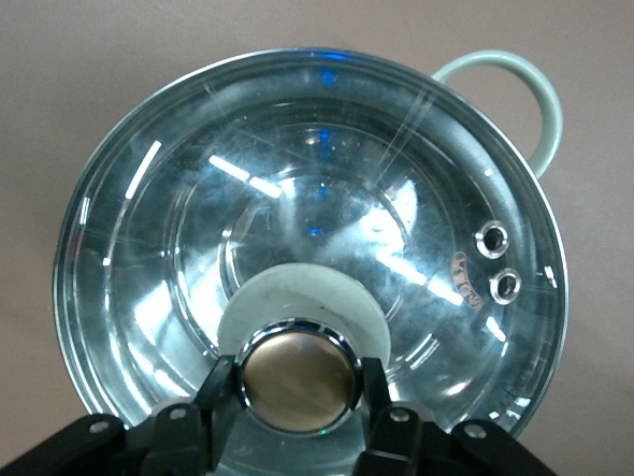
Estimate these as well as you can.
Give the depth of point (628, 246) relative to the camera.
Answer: 32.0 centimetres.
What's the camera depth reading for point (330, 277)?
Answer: 17.5 centimetres.
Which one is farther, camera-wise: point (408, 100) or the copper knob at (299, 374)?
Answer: Point (408, 100).
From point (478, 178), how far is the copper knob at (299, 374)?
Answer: 12.3 centimetres.
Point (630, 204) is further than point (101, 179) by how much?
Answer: 11.9 centimetres.
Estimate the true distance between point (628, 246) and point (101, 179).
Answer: 36.9 centimetres.
